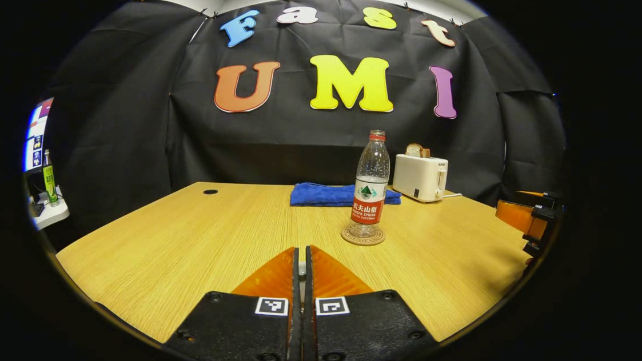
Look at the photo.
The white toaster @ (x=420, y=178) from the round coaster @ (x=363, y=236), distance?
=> Approx. 316 millimeters.
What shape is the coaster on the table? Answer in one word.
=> Round
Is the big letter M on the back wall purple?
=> No, the letter M is yellow.
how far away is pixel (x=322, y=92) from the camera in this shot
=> Approx. 585 millimeters.
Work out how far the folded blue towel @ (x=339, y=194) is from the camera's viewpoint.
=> Approx. 492 millimeters.
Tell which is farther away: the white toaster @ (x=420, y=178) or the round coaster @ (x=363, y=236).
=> The white toaster.
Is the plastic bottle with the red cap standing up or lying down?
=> Standing upright
